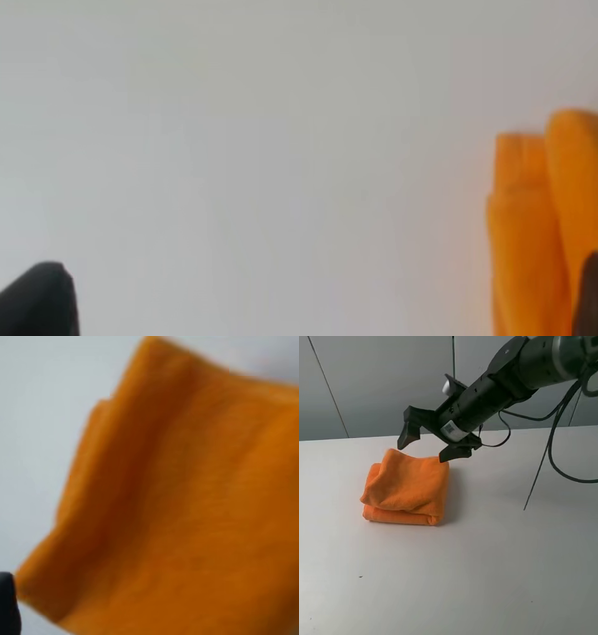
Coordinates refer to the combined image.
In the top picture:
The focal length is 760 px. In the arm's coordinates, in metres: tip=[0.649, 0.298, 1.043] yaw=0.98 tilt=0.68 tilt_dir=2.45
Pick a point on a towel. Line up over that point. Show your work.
Towel: pixel (593, 210)
Spot straight below the gripper: (259, 304)
Gap right in the picture ≈ 0.164 m
Gap up in the picture ≈ 0.044 m
Picture right, in the arm's axes = (cos(yaw), sin(yaw)) = (cos(0.98), sin(0.98)) = (0.557, 0.830)
Picture up, in the arm's axes = (-sin(yaw), cos(yaw)) = (-0.830, 0.557)
Move = gap right · picture right + gap up · picture up = 0.164 · (0.557, 0.830) + 0.044 · (-0.830, 0.557) = (0.055, 0.161) m
New position = tip + move = (0.649, 0.298) + (0.055, 0.161) = (0.704, 0.459) m
Length of the move = √(0.055² + 0.161²) = 0.170 m
Lined up already (within 0.02 m)? 0.170 ≥ 0.02, so no
